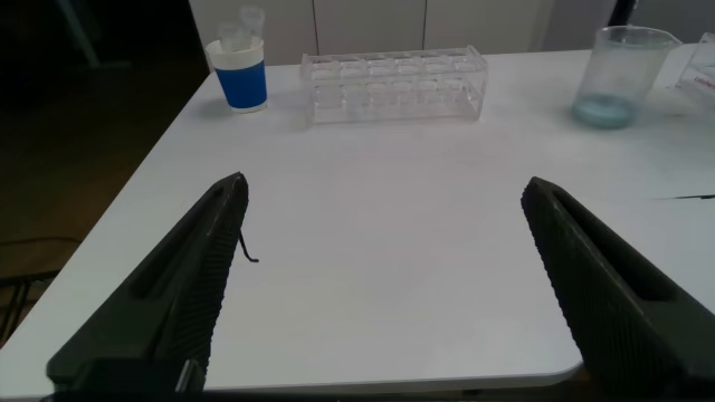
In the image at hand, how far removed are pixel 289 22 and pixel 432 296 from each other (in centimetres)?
123.4

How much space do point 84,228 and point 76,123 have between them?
107.2 centimetres

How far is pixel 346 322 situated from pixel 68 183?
1.994 m

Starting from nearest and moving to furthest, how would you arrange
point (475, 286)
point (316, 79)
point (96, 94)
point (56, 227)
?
1. point (475, 286)
2. point (316, 79)
3. point (56, 227)
4. point (96, 94)

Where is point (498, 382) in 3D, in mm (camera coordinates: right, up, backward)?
(99, -122, -239)

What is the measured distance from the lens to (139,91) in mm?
2486

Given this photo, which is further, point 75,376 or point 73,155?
point 73,155

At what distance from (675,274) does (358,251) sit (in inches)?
10.19

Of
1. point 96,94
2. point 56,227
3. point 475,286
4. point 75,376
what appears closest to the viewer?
point 75,376

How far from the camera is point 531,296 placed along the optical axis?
28.0 centimetres

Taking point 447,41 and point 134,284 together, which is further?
point 447,41

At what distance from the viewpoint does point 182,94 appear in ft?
7.906

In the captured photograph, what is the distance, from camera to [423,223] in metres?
0.344

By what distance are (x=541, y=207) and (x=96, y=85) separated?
3.251 meters

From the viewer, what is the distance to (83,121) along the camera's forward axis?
2.198 meters

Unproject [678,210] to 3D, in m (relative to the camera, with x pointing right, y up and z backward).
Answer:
(0.314, -0.010, -0.342)

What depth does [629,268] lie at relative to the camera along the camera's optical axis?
3.13 inches

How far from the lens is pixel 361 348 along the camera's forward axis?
0.256m

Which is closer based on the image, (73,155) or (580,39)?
(580,39)

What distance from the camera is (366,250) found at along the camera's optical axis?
32.3 centimetres

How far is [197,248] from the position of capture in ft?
0.272

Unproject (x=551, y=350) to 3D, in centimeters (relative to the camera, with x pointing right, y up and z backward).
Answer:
(13.9, -10.4, -24.9)

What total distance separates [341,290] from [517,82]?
1.563 ft
